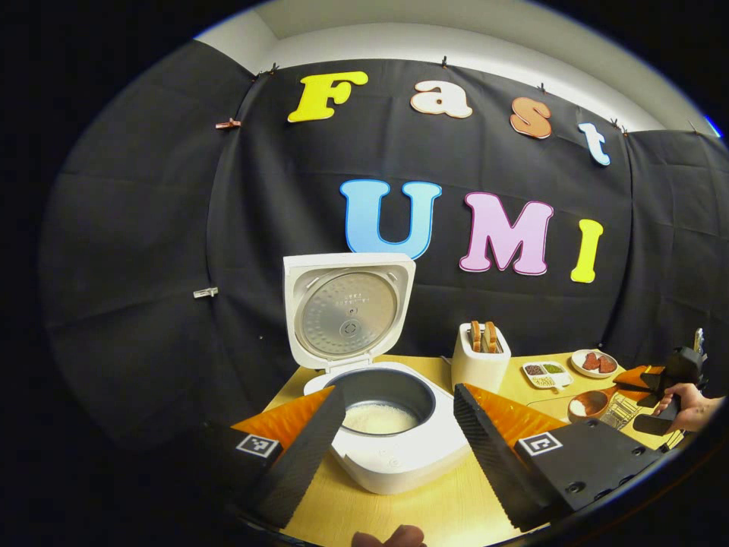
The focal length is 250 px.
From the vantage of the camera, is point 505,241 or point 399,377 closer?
point 399,377

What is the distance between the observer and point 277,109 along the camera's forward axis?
732mm

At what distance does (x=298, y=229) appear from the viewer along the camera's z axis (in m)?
0.822

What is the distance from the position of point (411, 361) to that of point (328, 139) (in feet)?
3.108

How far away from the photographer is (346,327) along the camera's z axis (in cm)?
46.1

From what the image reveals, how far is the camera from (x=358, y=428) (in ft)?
1.285

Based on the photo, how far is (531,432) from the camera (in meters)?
0.062

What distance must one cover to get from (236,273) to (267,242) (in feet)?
0.640

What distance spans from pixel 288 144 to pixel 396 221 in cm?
53.0

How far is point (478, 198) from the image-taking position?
0.737 meters

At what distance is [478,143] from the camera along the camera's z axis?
70.1 cm

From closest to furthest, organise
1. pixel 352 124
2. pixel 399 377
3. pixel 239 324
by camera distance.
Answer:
1. pixel 399 377
2. pixel 352 124
3. pixel 239 324

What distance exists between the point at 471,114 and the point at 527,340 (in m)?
1.056

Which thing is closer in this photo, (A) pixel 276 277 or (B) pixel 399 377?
(B) pixel 399 377

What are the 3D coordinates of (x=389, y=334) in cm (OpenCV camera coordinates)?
(5.4, 15.2, 51.5)

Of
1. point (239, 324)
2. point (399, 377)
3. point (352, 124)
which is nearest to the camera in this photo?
point (399, 377)

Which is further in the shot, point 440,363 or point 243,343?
point 243,343

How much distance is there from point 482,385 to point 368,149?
902 millimetres

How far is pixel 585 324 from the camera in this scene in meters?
0.736

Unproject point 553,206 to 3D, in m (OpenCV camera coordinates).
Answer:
(0.710, -0.303, 0.690)

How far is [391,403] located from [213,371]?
30.31 inches

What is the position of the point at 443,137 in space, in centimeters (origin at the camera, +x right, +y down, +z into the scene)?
(26.5, -56.3, 71.5)

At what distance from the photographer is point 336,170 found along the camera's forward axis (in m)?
0.775
